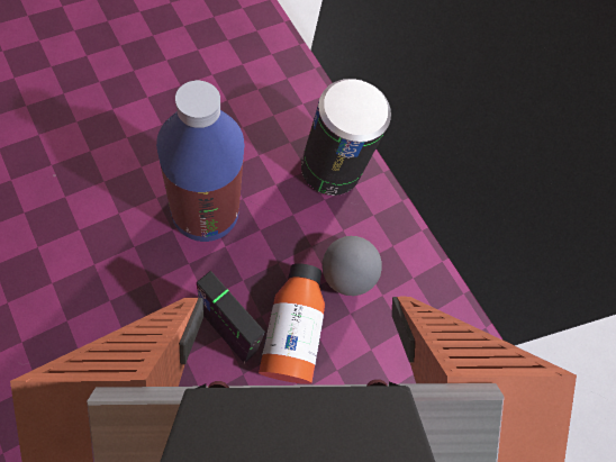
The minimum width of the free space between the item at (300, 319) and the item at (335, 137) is 9.1 centimeters.
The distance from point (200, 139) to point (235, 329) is 14.1 centimeters.
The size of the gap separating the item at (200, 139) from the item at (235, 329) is 6.1 centimeters.
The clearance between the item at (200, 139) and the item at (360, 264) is 9.3 centimeters.
